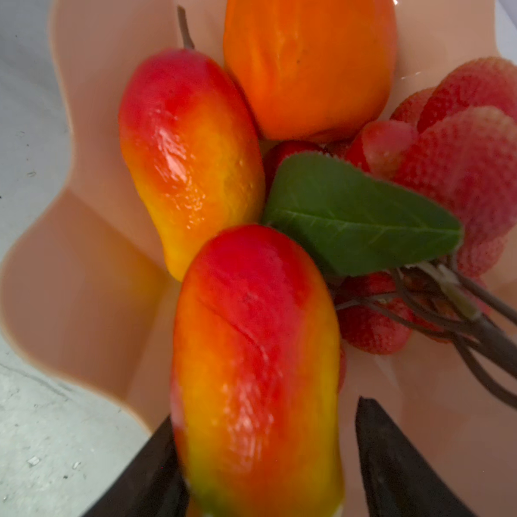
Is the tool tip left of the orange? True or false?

true

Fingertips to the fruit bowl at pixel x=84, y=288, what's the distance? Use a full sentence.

The distance from the fingertips to the fruit bowl is 7.2 cm.

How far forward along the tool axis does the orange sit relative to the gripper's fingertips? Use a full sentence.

Measured along the approach axis, the fingertips are short of the orange by 5.3 cm.

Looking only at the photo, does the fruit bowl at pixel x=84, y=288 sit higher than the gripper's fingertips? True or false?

True.

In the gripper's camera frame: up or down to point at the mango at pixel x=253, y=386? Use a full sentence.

From the wrist cam's viewpoint, getting the tool on the mango at pixel x=253, y=386 means going up.

